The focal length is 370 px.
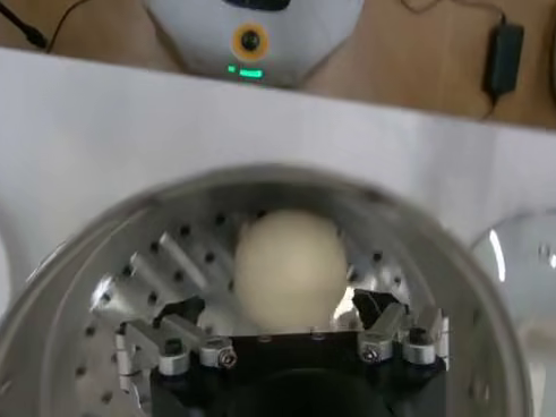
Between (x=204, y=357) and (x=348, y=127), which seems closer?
(x=204, y=357)

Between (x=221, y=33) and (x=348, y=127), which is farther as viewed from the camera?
(x=221, y=33)

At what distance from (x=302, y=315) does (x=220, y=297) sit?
69mm

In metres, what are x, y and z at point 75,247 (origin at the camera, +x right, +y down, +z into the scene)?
(-0.097, 0.019, 0.173)

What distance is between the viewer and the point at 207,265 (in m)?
0.25

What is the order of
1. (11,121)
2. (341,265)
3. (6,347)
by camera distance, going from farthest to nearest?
(11,121) > (341,265) > (6,347)

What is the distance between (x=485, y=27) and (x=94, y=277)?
4.590 ft

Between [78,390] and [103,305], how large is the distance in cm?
6.1

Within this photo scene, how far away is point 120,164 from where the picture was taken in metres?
0.37

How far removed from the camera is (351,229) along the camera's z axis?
0.855ft

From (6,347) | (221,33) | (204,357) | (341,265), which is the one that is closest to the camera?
(204,357)

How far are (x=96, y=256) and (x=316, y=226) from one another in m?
0.14

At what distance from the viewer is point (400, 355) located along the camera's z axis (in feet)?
0.50

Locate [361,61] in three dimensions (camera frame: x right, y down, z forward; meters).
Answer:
(0.255, -0.449, 1.163)

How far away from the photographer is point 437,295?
26.2 cm

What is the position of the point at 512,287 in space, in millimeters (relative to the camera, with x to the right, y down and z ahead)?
(281, 95, 457)

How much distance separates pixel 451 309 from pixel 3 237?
40.5 cm

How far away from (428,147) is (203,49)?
0.69 m

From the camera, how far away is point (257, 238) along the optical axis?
8.86 inches

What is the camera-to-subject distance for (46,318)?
211 mm

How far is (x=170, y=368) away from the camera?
135mm

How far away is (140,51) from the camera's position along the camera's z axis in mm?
1084

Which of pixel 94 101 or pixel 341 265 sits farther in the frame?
pixel 94 101
